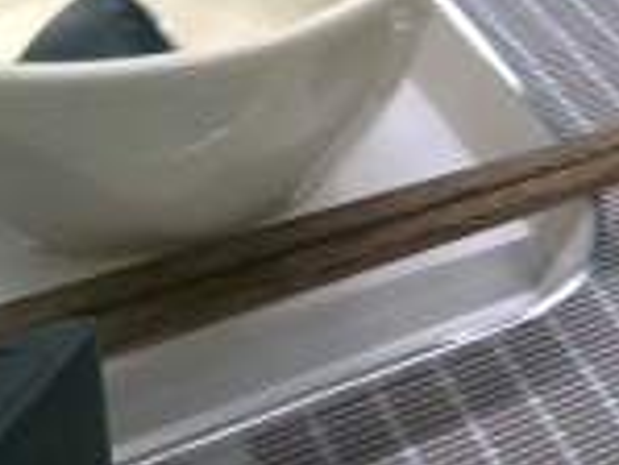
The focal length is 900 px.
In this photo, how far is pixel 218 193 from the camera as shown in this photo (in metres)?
0.138

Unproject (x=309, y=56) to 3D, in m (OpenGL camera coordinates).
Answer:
(0.000, 0.022, -0.119)

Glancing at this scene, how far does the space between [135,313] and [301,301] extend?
39mm

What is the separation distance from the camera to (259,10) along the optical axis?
20.9 cm

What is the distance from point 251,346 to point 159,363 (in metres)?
0.016

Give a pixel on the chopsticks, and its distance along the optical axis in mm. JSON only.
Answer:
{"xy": [330, 238], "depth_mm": 155}

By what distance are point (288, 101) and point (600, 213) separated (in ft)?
0.254

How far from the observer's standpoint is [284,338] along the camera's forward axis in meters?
0.165

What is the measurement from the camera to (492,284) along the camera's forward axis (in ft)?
0.572

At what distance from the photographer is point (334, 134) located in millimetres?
143

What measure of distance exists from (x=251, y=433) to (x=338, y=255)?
0.034 m

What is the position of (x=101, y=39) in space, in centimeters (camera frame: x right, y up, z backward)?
(-3.6, 3.3, -16.4)

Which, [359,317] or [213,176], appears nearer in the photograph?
[213,176]

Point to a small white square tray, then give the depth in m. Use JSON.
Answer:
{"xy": [463, 259], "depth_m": 0.178}

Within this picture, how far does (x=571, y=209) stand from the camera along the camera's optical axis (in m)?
0.175

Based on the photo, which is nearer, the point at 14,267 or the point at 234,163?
the point at 234,163

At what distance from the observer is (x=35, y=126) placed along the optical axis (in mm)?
116

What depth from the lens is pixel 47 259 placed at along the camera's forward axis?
169 millimetres
